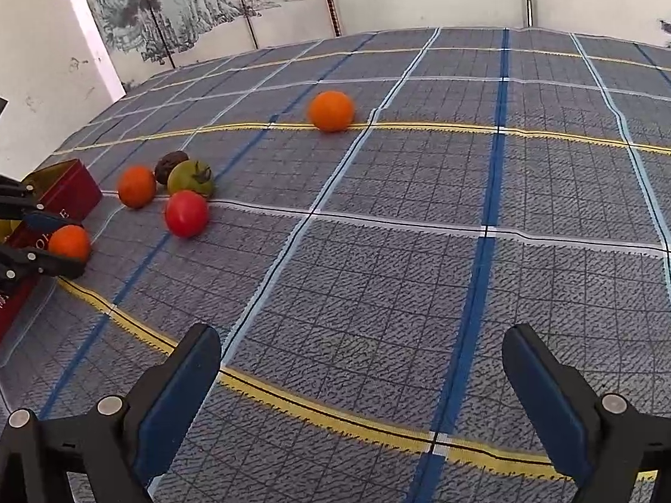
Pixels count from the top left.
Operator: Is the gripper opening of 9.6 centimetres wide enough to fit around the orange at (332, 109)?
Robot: yes
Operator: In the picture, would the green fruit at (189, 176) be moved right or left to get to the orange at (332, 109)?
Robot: right
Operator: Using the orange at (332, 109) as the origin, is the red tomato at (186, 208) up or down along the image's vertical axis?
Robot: down
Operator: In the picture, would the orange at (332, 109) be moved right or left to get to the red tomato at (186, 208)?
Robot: left
